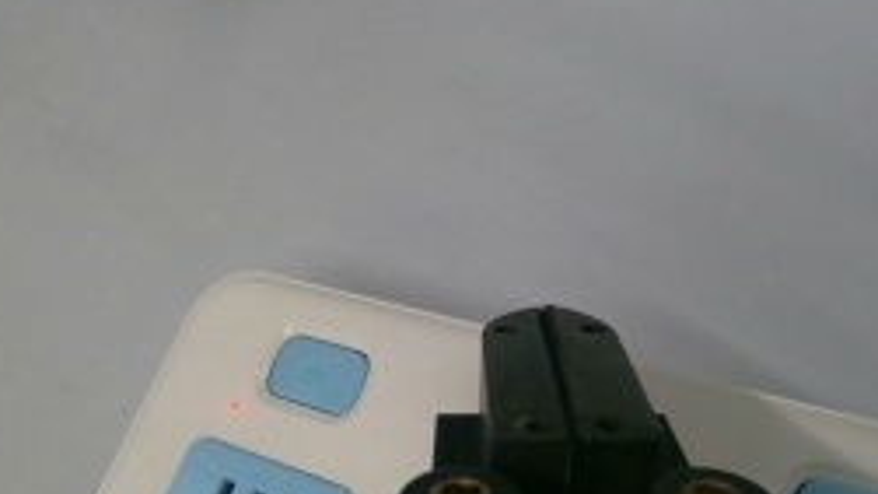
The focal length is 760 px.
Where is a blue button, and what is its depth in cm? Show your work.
Position in the image: (320, 376)
Edge pixels: (307, 407), (329, 344)
Size in the image = sqrt((329 - 307)^2 + (407 - 344)^2) = 67 px
Actual size ≈ 1.1 cm
Distance = focal length * actual size / size in the image = 760 * 1.1 / 67 = 12.5 cm
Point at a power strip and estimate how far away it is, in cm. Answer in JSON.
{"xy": [278, 446], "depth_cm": 12.2}
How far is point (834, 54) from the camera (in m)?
0.152
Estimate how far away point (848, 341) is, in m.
0.129
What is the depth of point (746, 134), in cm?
15.0
